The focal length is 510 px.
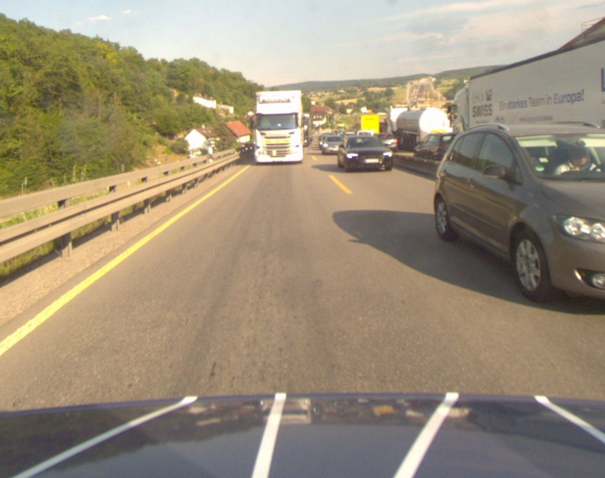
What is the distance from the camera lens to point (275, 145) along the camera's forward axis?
1016 inches

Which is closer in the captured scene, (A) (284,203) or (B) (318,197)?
(A) (284,203)

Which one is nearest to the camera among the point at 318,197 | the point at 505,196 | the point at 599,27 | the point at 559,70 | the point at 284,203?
the point at 505,196

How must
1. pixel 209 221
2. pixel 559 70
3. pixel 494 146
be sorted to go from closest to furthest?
1. pixel 494 146
2. pixel 209 221
3. pixel 559 70

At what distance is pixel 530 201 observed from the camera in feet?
16.2

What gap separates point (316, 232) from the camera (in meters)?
8.60

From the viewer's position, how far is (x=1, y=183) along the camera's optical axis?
71357 mm

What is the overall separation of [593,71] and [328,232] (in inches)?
412

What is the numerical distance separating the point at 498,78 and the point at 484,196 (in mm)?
17071

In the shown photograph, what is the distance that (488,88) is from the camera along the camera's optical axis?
21420 mm

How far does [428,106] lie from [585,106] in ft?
75.4

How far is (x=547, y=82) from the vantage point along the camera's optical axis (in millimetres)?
16497

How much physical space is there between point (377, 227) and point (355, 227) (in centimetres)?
40

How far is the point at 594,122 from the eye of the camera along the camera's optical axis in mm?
14188

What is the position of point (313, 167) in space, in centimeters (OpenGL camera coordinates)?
(55, 354, -2438)

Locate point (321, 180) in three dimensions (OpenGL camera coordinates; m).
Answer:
(0.66, 2.14, -17.93)

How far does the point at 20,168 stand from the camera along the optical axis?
72.2m

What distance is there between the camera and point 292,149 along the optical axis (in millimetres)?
26840

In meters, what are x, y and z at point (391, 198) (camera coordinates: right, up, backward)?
(2.22, 1.08, -12.76)

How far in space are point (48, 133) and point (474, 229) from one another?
82.2 meters

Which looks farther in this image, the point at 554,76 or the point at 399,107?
the point at 399,107

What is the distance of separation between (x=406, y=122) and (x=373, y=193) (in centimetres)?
2777

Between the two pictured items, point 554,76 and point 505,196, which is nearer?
point 505,196
